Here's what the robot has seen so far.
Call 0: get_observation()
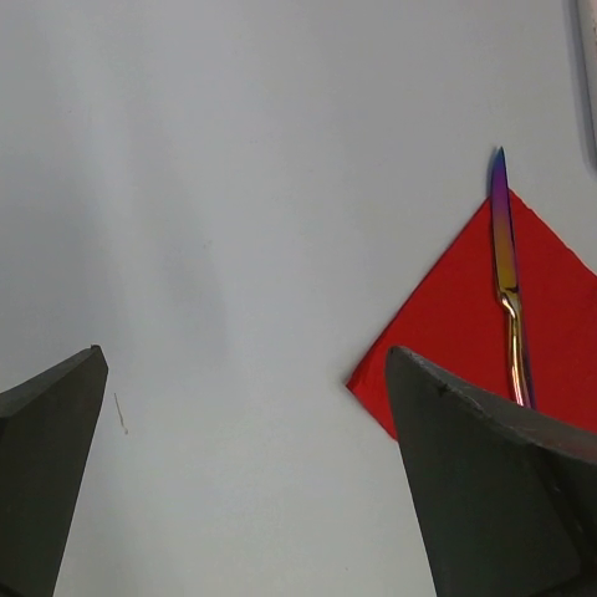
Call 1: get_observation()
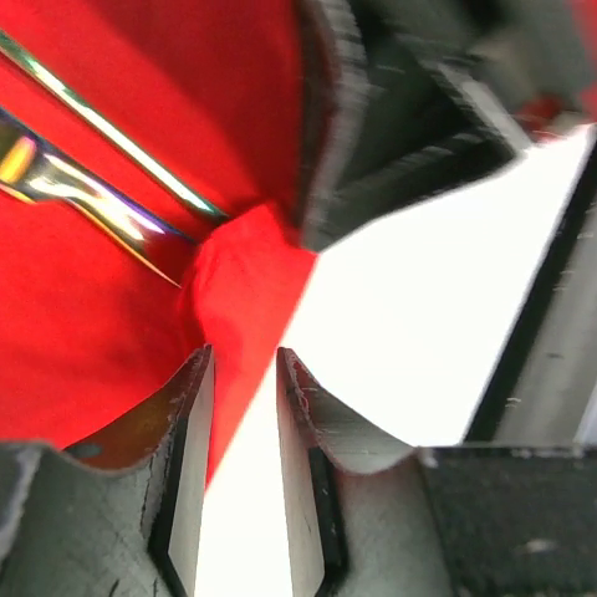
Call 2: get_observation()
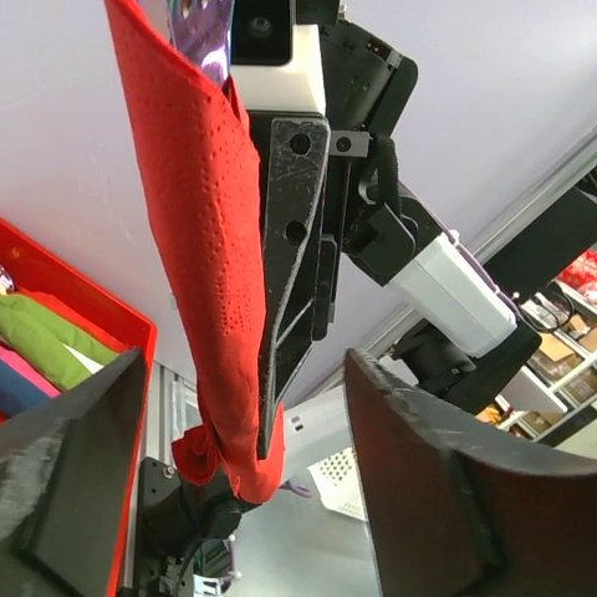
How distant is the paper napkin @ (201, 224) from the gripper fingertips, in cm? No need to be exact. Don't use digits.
seven centimetres
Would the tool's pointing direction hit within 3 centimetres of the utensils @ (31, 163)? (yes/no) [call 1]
no
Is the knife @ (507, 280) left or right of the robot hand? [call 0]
right
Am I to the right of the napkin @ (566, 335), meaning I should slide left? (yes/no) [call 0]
no
